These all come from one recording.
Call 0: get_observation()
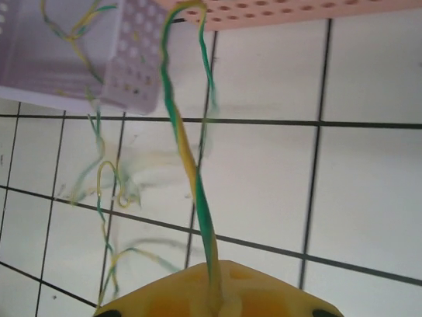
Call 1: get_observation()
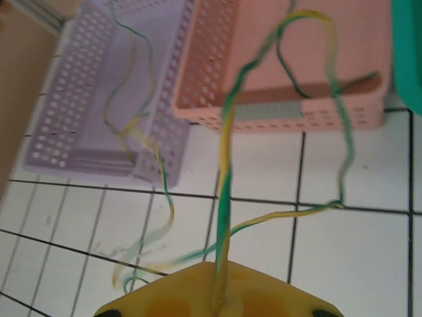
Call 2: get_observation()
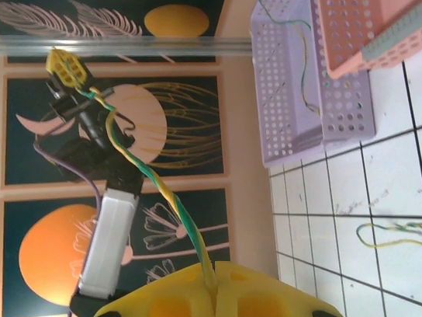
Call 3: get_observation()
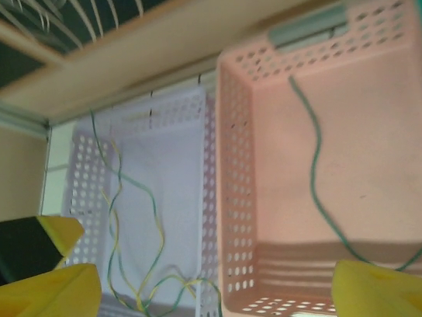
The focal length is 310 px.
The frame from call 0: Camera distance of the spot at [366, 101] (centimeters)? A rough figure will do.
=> 22 centimeters from the camera.
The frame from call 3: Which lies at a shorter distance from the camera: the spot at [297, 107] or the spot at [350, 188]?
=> Going with the spot at [350, 188].
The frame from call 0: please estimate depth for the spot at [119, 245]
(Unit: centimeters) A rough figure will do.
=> It's roughly 31 centimeters from the lens.
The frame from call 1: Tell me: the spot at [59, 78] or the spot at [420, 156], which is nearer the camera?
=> the spot at [420, 156]
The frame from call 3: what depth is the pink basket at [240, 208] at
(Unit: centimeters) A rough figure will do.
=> That's 35 centimeters.
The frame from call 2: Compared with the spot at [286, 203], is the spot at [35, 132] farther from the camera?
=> yes
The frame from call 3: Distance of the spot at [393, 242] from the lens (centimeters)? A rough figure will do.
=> Somewhere near 30 centimeters.
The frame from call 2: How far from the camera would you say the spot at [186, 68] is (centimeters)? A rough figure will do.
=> 95 centimeters.
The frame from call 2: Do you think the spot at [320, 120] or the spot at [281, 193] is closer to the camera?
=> The spot at [320, 120], by the look of it.
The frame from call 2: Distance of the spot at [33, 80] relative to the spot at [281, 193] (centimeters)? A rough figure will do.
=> Around 76 centimeters, point to point.
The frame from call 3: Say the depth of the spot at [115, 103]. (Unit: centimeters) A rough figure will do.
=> Depth: 59 centimeters.
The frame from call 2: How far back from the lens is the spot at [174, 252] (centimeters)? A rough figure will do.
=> About 86 centimeters from the camera.
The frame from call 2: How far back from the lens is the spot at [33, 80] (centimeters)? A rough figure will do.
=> Depth: 88 centimeters.
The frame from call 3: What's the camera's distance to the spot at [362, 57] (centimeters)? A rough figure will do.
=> The camera is 35 centimeters from the spot at [362, 57].
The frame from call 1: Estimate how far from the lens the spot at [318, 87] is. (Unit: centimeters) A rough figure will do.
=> 34 centimeters, roughly.
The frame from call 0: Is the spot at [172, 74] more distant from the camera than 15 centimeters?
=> yes
